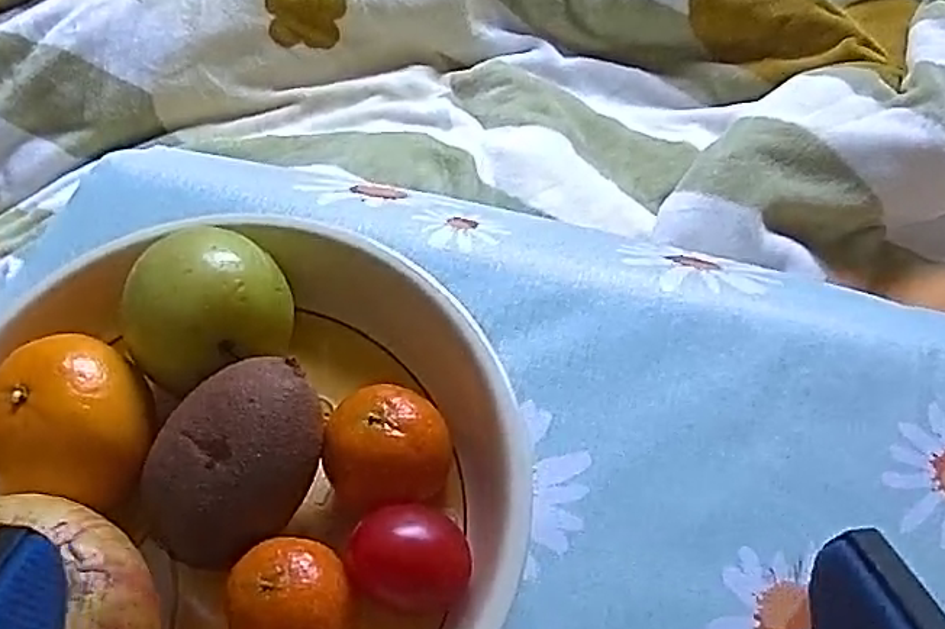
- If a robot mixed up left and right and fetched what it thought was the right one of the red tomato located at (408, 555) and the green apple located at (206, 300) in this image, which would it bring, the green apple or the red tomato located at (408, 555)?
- the green apple
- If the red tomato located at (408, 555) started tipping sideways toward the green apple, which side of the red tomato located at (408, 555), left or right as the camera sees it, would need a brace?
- left
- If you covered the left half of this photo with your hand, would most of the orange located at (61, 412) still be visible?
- no
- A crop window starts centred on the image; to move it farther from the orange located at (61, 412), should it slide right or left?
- right
